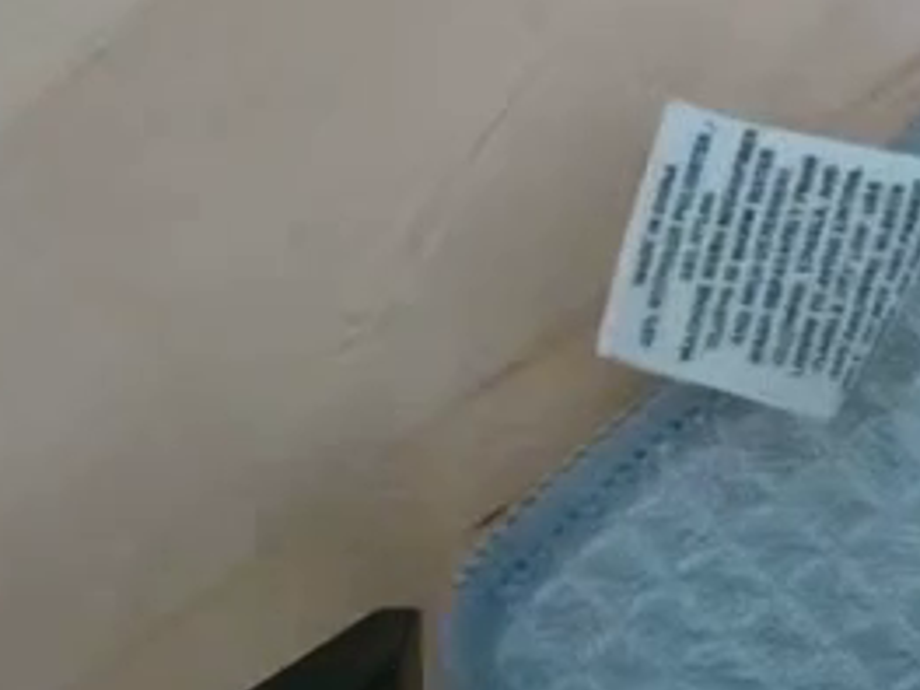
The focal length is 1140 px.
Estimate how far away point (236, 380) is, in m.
0.111
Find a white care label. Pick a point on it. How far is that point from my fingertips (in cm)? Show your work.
Where the fingertips would meet: at (678, 670), depth ≈ 11.0 cm
White care label: at (781, 260), depth ≈ 10.1 cm
Forward = object depth - fingertip depth = 10.1 - 11.0 = -0.9 cm
Right of the fingertips ≈ 0.9 cm
Down from the fingertips ≈ -3.8 cm
Total distance = √(forward² + right² + down²) = √((-0.9)² + 0.9² + (-3.8)²) = 4.0 cm
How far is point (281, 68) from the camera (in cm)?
10.6
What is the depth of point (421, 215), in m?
0.109
